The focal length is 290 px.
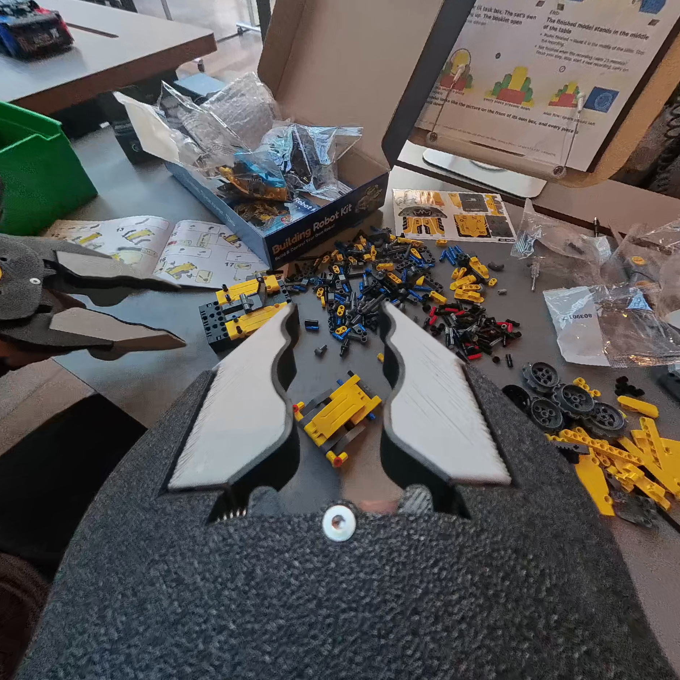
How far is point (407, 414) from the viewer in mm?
78

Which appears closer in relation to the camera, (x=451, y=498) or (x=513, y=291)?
(x=451, y=498)

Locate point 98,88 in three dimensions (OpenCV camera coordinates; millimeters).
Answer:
(-474, -497, 575)

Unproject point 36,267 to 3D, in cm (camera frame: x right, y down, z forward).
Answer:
(-23.7, -5.7, 23.0)

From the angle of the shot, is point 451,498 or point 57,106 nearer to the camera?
point 451,498

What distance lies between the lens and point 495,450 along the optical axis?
0.07 metres

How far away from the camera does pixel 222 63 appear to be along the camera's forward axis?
2656 millimetres

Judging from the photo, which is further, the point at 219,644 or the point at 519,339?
the point at 519,339

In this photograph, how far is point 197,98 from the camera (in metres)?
0.62

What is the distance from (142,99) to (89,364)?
488 mm

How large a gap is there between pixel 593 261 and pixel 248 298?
455 millimetres

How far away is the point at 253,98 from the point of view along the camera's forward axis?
1.675ft

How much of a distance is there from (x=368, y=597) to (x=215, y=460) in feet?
0.14

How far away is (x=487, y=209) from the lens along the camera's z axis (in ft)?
1.61

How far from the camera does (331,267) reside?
0.41 m

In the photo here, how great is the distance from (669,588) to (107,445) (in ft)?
1.97

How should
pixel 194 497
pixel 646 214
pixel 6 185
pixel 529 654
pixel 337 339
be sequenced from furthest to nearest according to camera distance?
pixel 646 214, pixel 6 185, pixel 337 339, pixel 194 497, pixel 529 654

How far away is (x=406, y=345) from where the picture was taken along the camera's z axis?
10.5 centimetres

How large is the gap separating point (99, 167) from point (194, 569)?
28.43 inches

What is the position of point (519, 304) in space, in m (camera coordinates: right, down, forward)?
(0.241, -0.047, 0.388)

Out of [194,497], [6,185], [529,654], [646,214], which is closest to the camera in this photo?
[529,654]

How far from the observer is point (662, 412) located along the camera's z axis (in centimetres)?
31.5

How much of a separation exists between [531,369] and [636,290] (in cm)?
17.2
